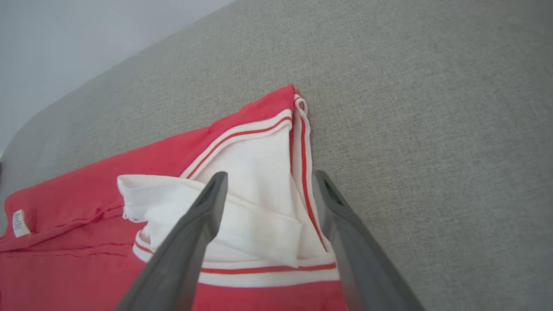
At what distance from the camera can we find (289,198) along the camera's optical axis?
0.145m

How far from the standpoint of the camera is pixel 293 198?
14.8 centimetres

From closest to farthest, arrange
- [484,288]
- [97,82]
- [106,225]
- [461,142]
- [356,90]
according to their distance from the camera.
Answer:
[484,288] < [461,142] < [356,90] < [106,225] < [97,82]

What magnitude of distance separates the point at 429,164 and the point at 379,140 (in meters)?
0.034

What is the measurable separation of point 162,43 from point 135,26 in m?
0.245

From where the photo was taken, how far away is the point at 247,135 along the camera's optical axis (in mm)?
167

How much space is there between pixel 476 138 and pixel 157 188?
219mm

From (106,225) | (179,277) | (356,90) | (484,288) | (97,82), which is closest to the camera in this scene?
(179,277)

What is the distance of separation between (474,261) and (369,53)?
167mm

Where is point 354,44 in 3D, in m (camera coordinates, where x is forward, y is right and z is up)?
(0.187, 0.069, 0.112)

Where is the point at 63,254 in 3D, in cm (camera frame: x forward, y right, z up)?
(22.3, -23.5, -9.3)

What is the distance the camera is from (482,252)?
0.115 metres

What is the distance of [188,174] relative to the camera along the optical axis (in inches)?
7.12

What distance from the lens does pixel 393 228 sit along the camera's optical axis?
0.436ft

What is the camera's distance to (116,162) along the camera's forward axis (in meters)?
0.232

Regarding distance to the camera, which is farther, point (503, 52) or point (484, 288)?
point (503, 52)

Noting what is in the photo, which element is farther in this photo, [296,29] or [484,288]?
[296,29]

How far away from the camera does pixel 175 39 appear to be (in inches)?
12.77

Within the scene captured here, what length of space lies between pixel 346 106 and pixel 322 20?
11.0cm

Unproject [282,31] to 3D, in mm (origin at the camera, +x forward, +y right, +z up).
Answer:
(227, 6, 150)

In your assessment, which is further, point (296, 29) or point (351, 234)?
point (296, 29)

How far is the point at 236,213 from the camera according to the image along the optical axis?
14.3 centimetres

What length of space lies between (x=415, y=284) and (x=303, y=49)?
0.210 meters
